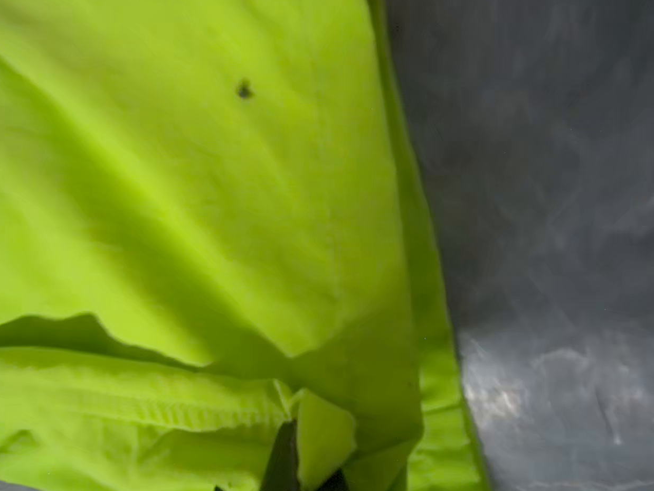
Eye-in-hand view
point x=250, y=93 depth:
12 centimeters
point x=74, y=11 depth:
13 centimeters
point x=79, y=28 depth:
13 centimeters
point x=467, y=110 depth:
11 centimeters
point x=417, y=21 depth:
11 centimeters
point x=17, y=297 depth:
17 centimeters
